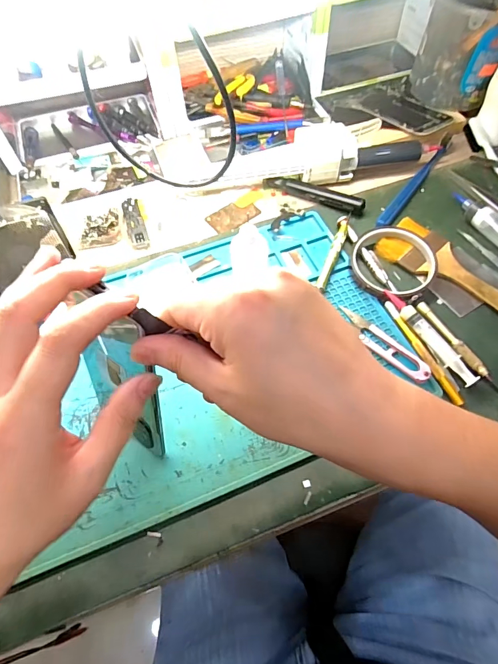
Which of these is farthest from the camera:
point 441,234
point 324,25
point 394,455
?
point 324,25

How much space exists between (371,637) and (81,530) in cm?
34.5

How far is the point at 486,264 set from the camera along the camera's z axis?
419mm

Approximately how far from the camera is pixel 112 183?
49.3 centimetres

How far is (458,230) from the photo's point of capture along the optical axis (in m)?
0.445

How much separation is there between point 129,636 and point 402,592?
69.9cm

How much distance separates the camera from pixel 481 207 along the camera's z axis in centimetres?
43.4

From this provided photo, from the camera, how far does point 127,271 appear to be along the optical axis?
405 mm

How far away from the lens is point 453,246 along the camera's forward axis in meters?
0.430

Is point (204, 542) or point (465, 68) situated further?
point (465, 68)

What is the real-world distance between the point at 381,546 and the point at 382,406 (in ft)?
1.472

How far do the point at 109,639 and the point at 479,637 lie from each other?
80.0 cm

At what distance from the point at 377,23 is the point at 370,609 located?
83.9 cm

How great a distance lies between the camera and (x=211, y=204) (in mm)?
477

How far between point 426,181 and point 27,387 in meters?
0.495

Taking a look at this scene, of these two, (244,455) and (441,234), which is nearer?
(244,455)

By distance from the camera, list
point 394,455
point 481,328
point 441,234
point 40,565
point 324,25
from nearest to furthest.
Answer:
point 394,455 < point 40,565 < point 481,328 < point 441,234 < point 324,25

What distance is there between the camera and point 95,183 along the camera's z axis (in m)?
0.497

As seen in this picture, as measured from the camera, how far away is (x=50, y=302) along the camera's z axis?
0.648ft

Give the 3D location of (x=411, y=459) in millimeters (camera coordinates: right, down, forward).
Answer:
(73, 57, 176)

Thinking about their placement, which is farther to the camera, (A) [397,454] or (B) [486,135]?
(B) [486,135]

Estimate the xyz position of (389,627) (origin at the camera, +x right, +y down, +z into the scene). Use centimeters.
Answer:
(16.2, 34.1, 45.2)

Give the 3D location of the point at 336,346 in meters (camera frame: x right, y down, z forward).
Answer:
(0.039, 0.007, 0.176)
